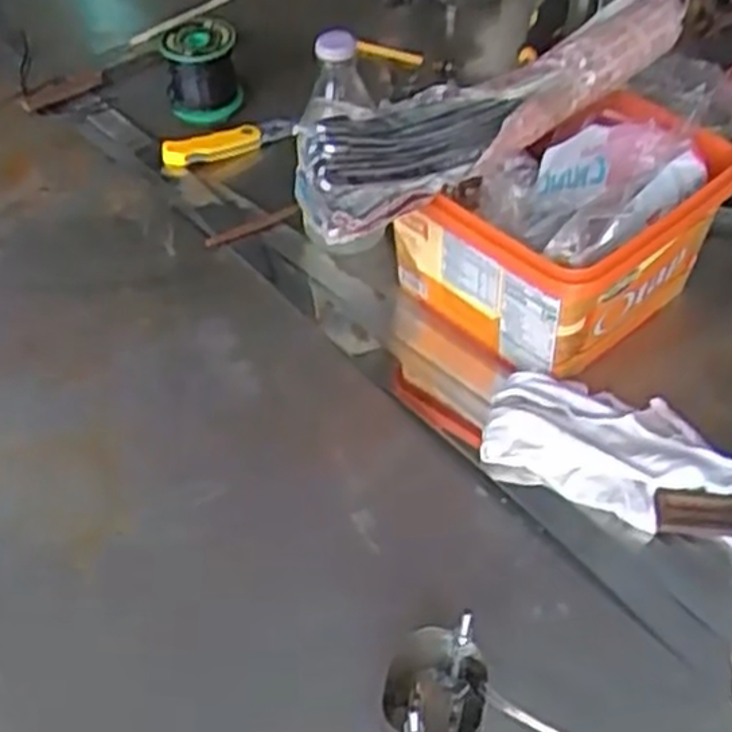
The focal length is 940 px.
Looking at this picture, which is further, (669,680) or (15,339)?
(15,339)

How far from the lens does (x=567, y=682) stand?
52.5 centimetres

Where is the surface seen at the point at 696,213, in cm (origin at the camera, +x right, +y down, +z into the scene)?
(20.9, -9.7, 60.6)

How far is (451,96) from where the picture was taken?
25.43 inches

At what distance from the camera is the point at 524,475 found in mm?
613

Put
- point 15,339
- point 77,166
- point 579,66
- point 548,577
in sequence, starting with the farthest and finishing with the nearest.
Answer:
point 77,166 → point 15,339 → point 579,66 → point 548,577

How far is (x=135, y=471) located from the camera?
635mm

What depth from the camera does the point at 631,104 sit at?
0.627 m

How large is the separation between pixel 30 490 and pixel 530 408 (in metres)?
0.344

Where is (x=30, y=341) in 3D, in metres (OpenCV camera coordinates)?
(-0.264, -0.020, 0.734)

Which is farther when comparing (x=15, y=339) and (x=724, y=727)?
(x=15, y=339)

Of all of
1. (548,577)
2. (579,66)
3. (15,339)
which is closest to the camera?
(548,577)

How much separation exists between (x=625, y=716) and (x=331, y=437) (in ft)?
0.841

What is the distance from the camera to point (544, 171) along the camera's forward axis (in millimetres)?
626

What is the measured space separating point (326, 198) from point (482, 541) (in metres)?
0.238

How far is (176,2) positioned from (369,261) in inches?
20.17

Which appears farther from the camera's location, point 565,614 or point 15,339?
point 15,339

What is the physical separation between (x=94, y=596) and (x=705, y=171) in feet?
1.591

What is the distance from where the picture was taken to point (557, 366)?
0.635m

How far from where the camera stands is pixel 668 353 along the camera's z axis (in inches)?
27.38

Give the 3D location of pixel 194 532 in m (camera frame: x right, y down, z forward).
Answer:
(-0.111, 0.107, 0.600)

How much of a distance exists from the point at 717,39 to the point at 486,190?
1.384ft

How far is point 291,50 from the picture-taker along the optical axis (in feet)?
3.385
